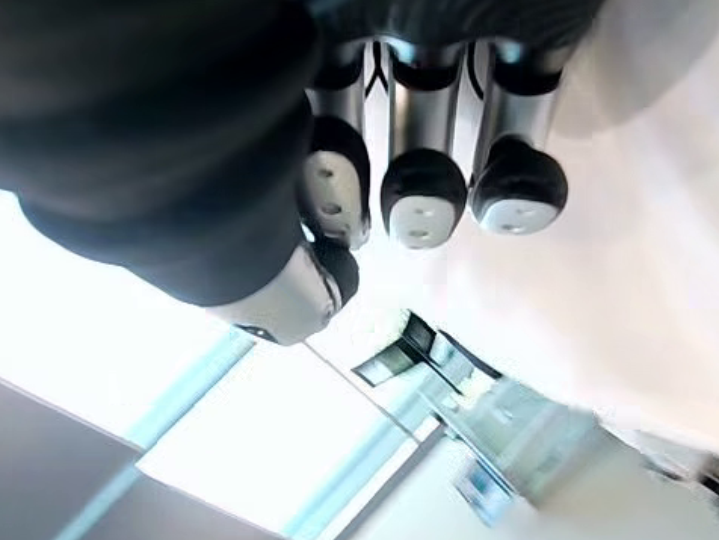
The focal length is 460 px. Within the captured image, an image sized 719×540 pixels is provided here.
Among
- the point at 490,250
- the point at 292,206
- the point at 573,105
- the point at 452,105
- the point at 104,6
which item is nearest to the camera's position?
the point at 104,6

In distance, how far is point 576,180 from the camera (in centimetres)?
15.7

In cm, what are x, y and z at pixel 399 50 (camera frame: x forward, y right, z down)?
(10.2, 0.9, -4.7)

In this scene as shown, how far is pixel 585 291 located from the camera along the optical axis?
0.18 meters

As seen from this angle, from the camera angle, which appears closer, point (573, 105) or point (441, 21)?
point (441, 21)

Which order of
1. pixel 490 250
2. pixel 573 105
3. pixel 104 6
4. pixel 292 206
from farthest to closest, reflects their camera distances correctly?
pixel 490 250, pixel 573 105, pixel 292 206, pixel 104 6

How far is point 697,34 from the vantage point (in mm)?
110

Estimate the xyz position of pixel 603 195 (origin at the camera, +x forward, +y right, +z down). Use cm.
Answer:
(15.4, 8.4, -2.5)

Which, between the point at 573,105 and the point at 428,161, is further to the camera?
the point at 573,105

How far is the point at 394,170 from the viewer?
112mm

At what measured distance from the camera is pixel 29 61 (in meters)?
0.04

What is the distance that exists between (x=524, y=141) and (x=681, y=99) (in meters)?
0.05

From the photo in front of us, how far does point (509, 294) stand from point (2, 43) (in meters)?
0.20

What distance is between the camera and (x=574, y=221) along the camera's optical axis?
166 millimetres

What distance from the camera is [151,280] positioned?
76mm

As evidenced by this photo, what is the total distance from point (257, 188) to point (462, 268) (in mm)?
172

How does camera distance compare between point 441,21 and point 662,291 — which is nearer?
point 441,21

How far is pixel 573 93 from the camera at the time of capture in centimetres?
14.0

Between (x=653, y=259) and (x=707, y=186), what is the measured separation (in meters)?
0.04

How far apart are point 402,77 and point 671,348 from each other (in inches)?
5.94

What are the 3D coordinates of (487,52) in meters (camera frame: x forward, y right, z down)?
(0.139, 0.038, -0.065)

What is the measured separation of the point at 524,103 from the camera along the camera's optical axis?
0.10m
